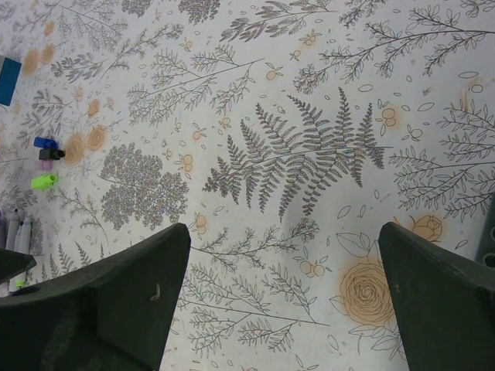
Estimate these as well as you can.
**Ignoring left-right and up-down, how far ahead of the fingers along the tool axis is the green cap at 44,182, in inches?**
6.9 inches

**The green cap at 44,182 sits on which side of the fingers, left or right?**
left

